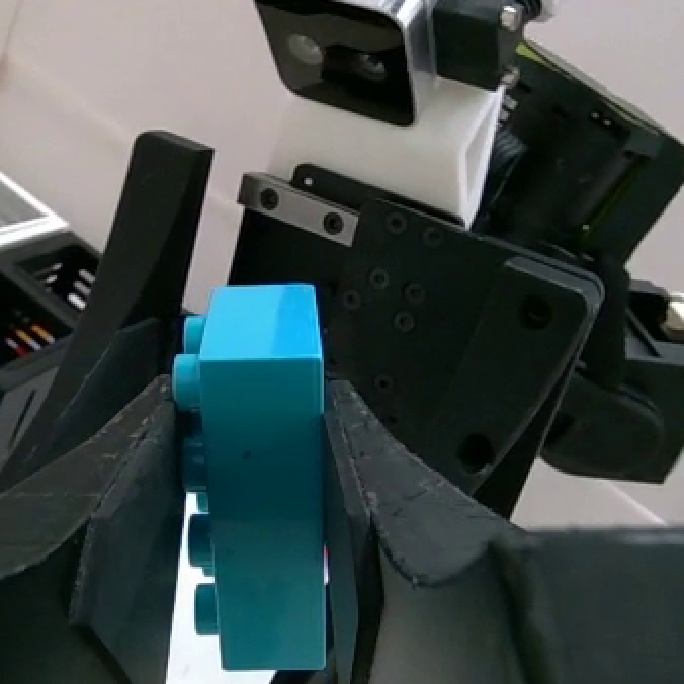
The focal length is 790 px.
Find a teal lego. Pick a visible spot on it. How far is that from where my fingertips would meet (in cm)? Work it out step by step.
Where the fingertips would meet: at (249, 395), depth ≈ 14.9 cm
Teal lego: at (249, 369), depth ≈ 12.1 cm
Forward = object depth − fingertip depth = 12.1 − 14.9 = -2.8 cm
Right of the fingertips ≈ 0.1 cm
Down from the fingertips ≈ -0.7 cm
Straight-line distance = √(forward² + right² + down²) = √((-2.8)² + 0.1² + (-0.7)²) = 2.9 cm
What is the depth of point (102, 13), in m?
0.803
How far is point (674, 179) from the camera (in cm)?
25.5
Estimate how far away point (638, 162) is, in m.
0.249
